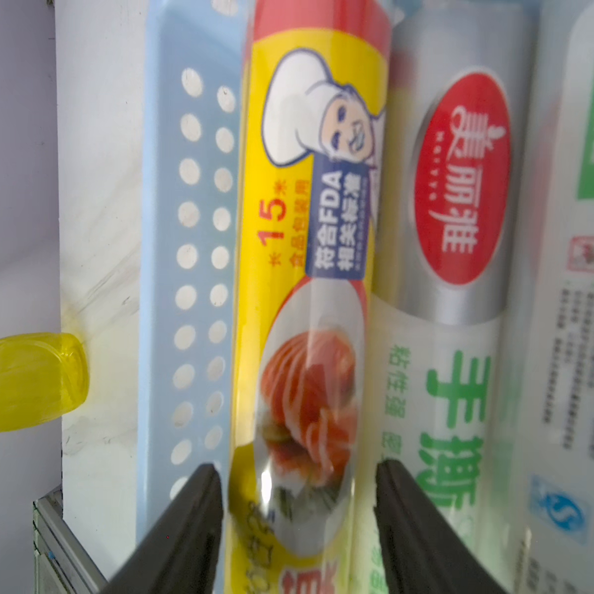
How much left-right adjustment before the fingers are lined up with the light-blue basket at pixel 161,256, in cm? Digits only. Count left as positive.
+5.0
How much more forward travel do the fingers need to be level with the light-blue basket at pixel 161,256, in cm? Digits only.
5.2
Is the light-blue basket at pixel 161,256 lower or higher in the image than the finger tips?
higher
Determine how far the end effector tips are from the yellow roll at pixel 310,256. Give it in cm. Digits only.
6.0
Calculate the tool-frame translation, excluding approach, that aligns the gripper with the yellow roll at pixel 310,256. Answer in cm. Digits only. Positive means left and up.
(-0.3, +5.9)
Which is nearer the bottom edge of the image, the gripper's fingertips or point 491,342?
the gripper's fingertips
